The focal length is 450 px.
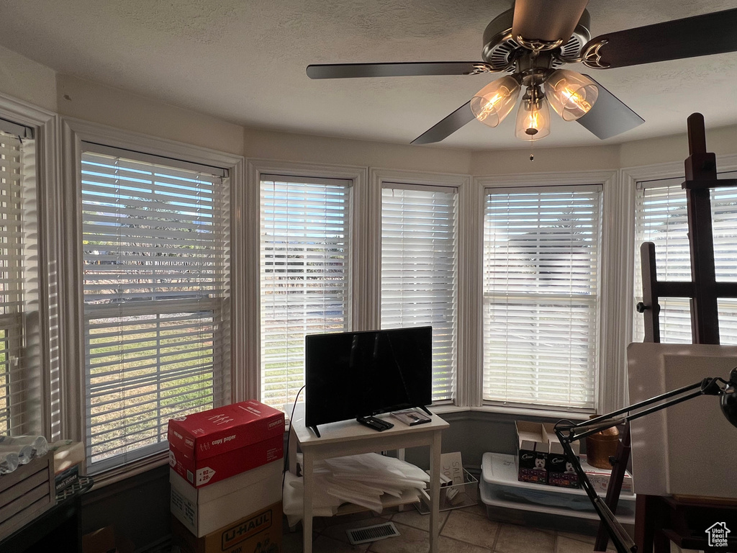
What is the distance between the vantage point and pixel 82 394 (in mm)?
2111

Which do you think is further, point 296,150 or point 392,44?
point 296,150

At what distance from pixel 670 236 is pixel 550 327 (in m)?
0.96

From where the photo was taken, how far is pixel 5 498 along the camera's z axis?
1.41 metres

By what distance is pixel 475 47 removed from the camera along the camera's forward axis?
5.51 ft

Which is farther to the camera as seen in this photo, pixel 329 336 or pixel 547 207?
pixel 547 207

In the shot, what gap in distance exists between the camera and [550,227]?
3.21m

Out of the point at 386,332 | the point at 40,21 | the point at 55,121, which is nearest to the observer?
the point at 40,21

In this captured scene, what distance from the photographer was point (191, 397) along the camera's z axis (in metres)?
2.60

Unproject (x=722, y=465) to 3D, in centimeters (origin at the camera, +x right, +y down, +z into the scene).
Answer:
(107, 57, 135)

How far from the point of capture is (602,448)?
2.84m

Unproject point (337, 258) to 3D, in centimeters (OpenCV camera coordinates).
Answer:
(-21, -13, 305)

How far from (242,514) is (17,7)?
229 centimetres

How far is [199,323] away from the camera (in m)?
2.62

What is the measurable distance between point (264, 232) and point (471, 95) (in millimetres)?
1488

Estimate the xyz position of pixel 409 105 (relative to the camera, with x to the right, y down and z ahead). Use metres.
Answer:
(0.21, -0.88, 2.30)

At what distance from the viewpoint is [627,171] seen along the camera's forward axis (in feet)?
9.86

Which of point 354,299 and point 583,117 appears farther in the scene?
point 354,299

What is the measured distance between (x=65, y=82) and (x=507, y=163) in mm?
2688

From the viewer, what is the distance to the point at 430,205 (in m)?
3.27

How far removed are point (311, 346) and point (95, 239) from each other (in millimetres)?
1180

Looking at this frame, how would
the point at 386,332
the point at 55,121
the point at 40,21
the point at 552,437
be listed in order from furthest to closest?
the point at 552,437
the point at 386,332
the point at 55,121
the point at 40,21

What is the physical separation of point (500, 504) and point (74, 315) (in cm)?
264
